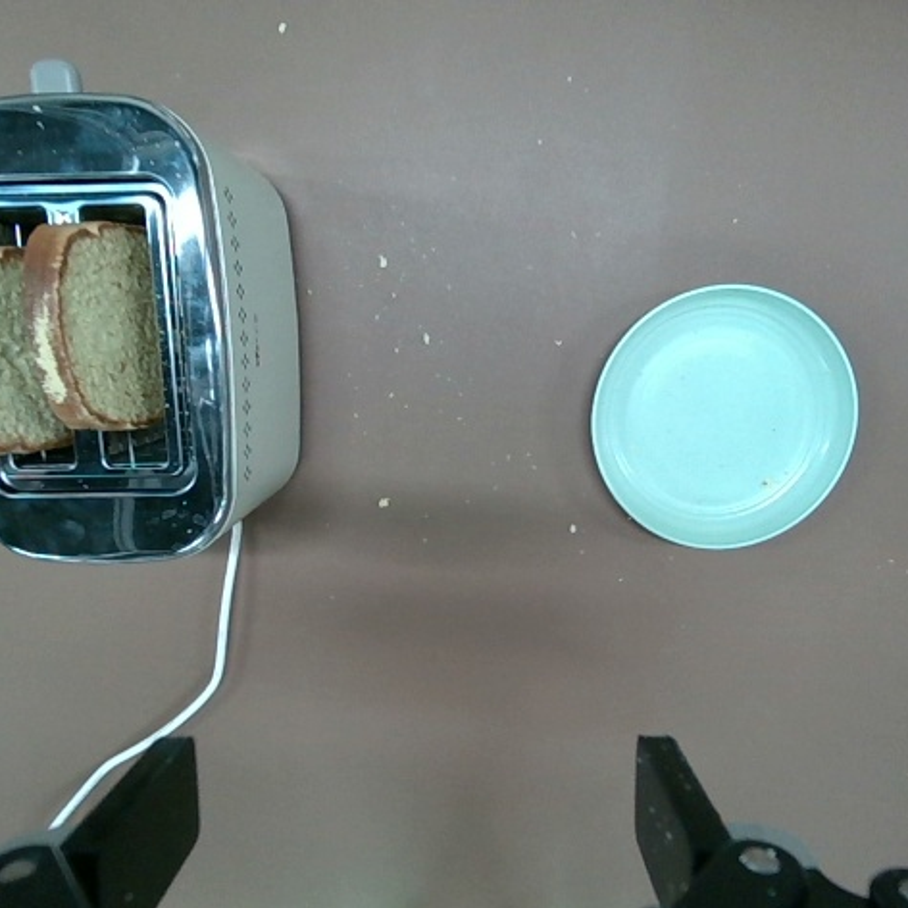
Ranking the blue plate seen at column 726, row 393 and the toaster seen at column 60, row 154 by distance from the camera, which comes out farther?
blue plate
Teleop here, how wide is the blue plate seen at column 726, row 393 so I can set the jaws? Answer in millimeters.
197
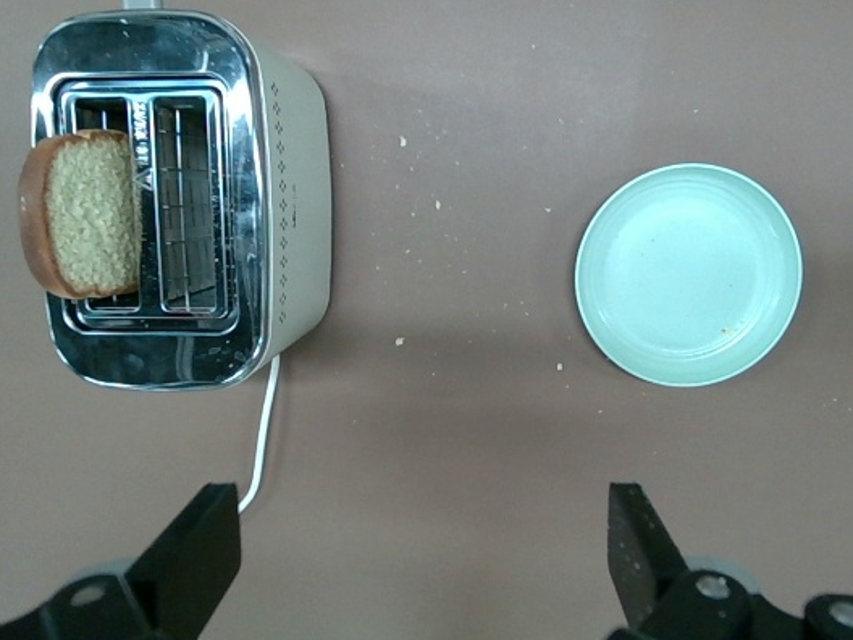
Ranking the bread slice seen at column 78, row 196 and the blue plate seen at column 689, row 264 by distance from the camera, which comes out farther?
blue plate
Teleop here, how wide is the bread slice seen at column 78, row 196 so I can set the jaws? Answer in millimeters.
74
